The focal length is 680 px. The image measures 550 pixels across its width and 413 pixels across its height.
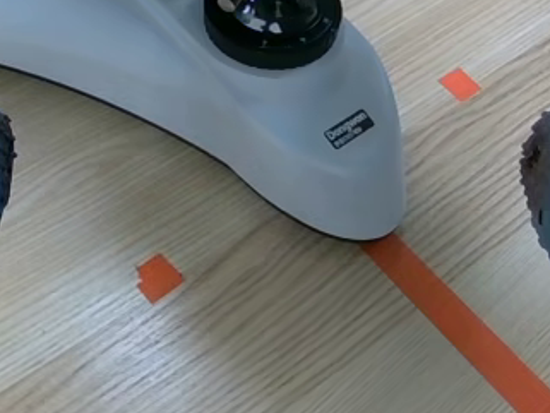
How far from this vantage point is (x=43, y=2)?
0.341 metres

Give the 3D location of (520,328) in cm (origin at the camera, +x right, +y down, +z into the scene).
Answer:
(11.3, 5.6, 33.2)

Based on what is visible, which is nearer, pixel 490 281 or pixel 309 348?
pixel 309 348

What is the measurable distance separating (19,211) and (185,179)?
0.286 feet

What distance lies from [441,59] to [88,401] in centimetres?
28.5

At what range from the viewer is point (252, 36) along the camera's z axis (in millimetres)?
299

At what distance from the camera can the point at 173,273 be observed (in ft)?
1.074

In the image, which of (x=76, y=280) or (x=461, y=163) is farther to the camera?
(x=461, y=163)

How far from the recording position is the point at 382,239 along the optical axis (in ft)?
1.145

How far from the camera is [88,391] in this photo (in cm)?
29.4

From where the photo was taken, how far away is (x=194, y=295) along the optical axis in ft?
1.059

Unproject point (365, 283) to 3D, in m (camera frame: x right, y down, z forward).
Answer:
(0.043, 0.037, 0.335)

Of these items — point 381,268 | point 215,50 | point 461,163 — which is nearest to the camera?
point 215,50

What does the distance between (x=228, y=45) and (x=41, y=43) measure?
0.112 metres

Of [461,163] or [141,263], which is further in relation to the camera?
[461,163]

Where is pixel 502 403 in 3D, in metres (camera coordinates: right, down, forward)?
(0.099, 0.085, 0.312)

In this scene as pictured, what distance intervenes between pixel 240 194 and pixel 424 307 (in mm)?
106

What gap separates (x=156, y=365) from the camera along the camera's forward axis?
0.304 meters

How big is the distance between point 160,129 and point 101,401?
0.150m

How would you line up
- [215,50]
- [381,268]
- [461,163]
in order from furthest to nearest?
[461,163], [381,268], [215,50]

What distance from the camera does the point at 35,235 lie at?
0.330 metres

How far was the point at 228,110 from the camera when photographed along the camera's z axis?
0.312 metres

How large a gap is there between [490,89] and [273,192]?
0.170m
